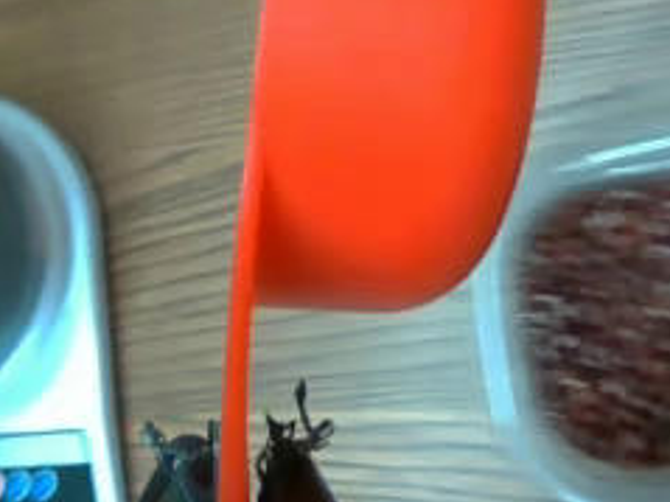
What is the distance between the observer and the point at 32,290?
1.228 ft

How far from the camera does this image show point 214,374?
40.6cm

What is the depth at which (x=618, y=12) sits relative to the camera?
1.178ft

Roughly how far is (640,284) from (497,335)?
5.3cm

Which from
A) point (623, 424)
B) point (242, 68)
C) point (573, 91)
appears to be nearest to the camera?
point (623, 424)

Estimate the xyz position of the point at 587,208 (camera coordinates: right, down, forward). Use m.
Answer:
(0.085, -0.015, 0.317)

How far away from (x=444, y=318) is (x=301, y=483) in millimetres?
296

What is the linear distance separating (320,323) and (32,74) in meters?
0.194

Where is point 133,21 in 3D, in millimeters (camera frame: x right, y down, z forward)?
(-97, -111, 424)

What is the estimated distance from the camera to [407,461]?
1.247 feet

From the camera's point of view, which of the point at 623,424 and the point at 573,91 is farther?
the point at 573,91

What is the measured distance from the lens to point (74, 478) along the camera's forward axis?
40.3 cm

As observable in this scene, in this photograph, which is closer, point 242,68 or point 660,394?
point 660,394

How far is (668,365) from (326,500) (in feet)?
0.840

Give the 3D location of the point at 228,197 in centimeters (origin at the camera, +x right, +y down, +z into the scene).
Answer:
(-4.8, -2.4, 40.7)

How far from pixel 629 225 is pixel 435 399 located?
109mm

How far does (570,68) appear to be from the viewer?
14.33 inches

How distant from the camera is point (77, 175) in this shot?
0.409 meters

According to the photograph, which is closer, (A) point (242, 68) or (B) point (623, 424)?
(B) point (623, 424)

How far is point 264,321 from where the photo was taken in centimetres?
40.0

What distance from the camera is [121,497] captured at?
404 millimetres

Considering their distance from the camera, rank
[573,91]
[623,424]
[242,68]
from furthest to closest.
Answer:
[242,68] > [573,91] > [623,424]

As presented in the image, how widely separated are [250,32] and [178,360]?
152 mm
